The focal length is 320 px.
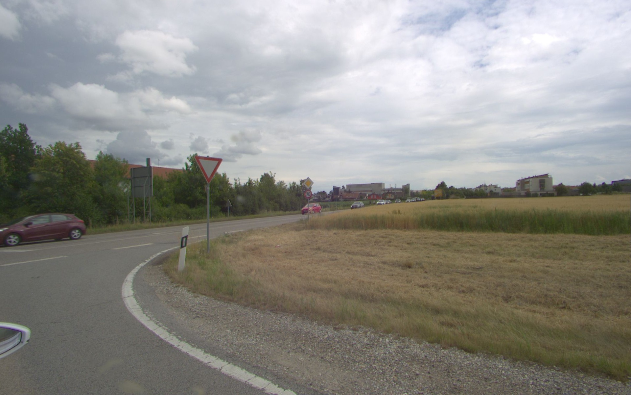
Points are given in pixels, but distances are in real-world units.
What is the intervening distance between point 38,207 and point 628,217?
4024 cm

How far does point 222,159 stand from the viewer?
9520 millimetres

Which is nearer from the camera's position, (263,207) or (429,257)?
(429,257)

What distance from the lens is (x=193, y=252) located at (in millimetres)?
8802

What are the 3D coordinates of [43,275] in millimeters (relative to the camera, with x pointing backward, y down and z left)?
(-6984, 1492, 5905)

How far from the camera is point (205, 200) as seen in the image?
43.4 meters

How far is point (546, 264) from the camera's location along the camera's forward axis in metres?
8.16

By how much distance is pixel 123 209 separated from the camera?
30.6m

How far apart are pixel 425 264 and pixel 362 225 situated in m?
9.78

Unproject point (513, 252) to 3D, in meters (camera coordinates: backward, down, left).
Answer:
(-9.65, 1.41, -5.90)

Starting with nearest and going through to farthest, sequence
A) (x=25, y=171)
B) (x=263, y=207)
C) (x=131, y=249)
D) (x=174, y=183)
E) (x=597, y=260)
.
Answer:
(x=597, y=260)
(x=131, y=249)
(x=25, y=171)
(x=174, y=183)
(x=263, y=207)

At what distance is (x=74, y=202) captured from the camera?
26.7m

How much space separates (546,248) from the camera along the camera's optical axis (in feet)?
33.8

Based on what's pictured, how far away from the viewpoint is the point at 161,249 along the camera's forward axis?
34.9ft

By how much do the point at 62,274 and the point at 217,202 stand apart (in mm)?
40479

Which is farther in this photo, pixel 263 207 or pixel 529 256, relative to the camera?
pixel 263 207

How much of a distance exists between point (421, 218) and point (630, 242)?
759 centimetres

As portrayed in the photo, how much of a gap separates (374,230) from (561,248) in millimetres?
7526

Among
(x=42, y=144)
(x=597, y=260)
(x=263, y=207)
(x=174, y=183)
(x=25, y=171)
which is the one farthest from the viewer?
(x=263, y=207)

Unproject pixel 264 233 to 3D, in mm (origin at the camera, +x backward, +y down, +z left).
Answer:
(-15708, 1403, 2528)

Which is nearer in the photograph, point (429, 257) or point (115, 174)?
point (429, 257)

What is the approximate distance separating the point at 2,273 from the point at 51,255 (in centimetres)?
289

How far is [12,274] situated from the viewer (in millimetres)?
7186
